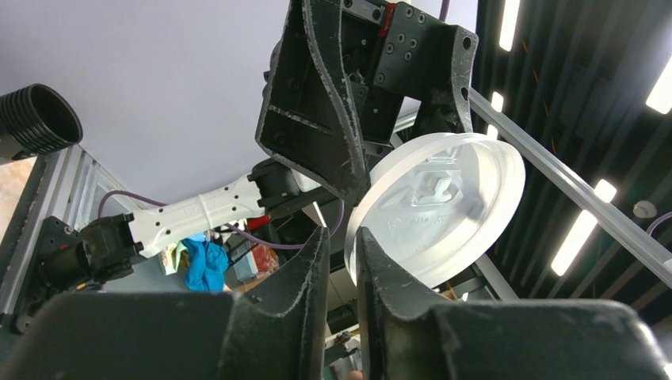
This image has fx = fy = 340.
Input: Before grasping the lid near (444, 198), does the gripper need to go left? It may not be in the frame, in which case answer 'NOT_FOUND'.
Output: No.
